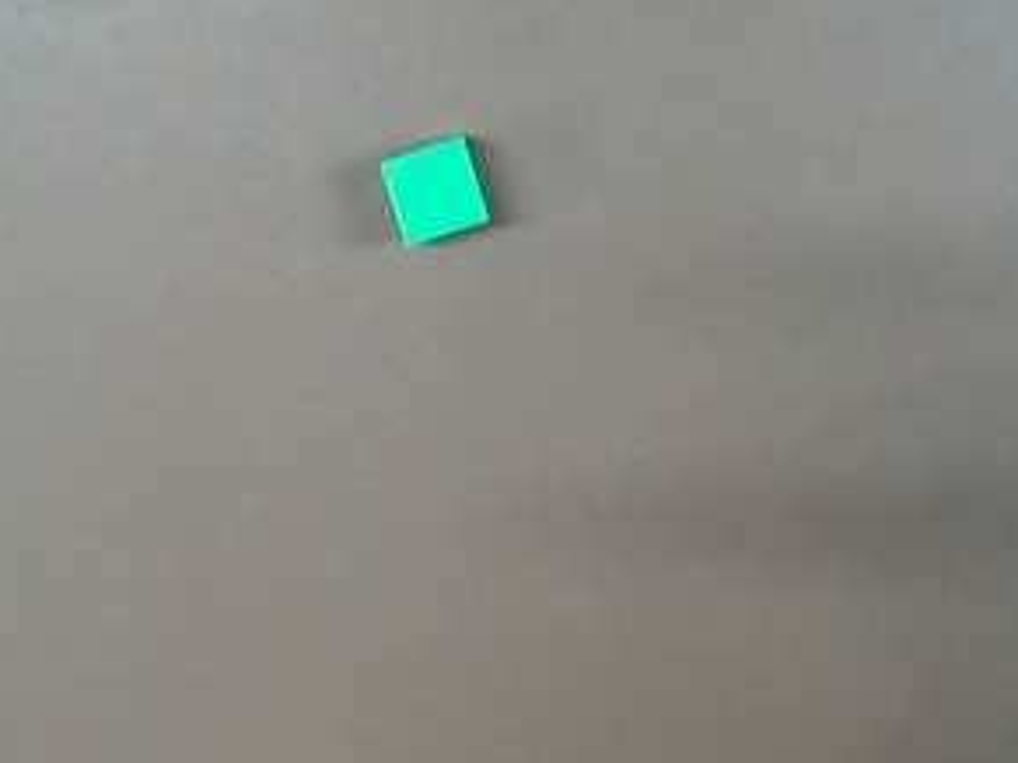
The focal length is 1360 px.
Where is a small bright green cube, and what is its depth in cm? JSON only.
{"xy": [432, 187], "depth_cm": 53.4}
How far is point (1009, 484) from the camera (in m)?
0.595
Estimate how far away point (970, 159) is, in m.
0.556
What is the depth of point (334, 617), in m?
0.621
